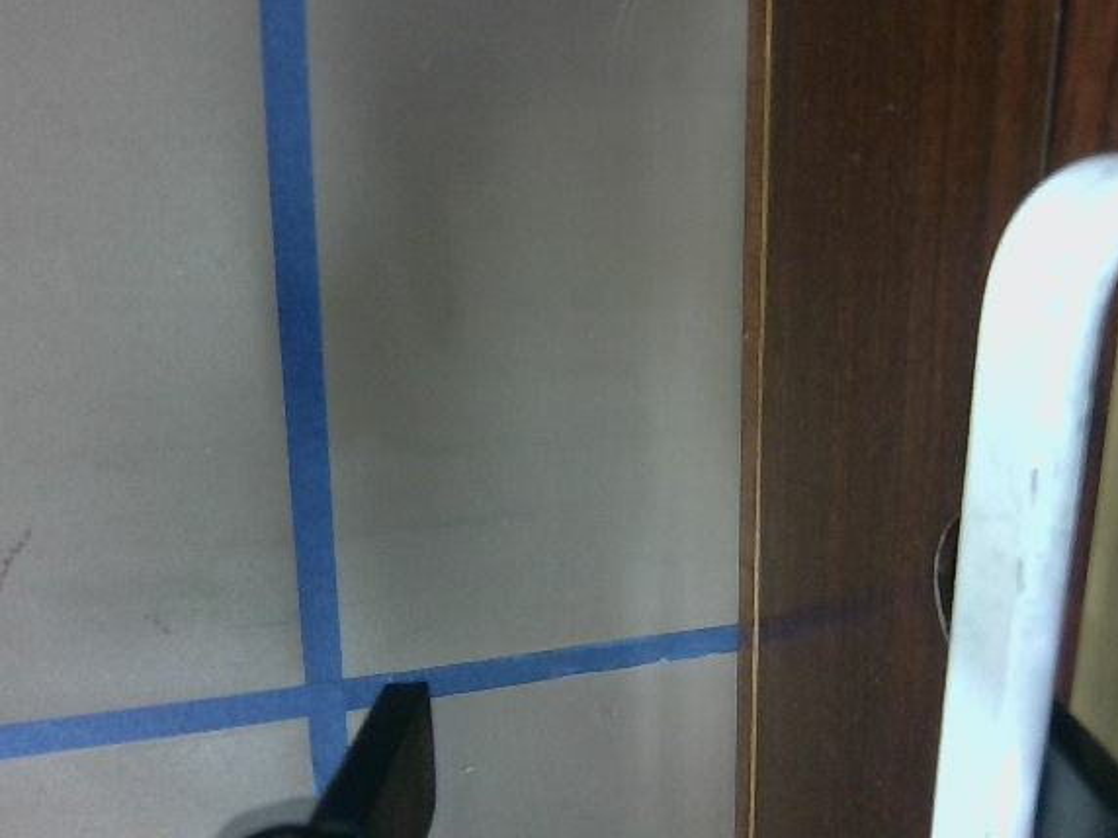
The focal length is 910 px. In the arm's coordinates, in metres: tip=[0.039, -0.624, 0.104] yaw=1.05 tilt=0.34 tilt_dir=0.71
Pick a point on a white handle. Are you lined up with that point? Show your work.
White handle: pixel (1066, 247)
Spot straight below the gripper: (553, 491)
Error right in the image ≈ 0.026 m
Error up in the image ≈ 0.082 m
Image right, in the arm's axes = (cos(yaw), sin(yaw)) = (cos(1.05), sin(1.05)) = (0.498, 0.867)
Image up, in the arm's axes = (-sin(yaw), cos(yaw)) = (-0.867, 0.498)
Move = error right · image right + error up · image up = 0.026 · (0.498, 0.867) + 0.082 · (-0.867, 0.498) = (-0.058, 0.063) m
Goal = tip + move = (0.039, -0.624) + (-0.058, 0.063) = (-0.019, -0.561) m
Length of the move = √((-0.058)² + 0.063²) = 0.086 m
Lined up (within 0.02 m)? 0.086 ≥ 0.02, so no
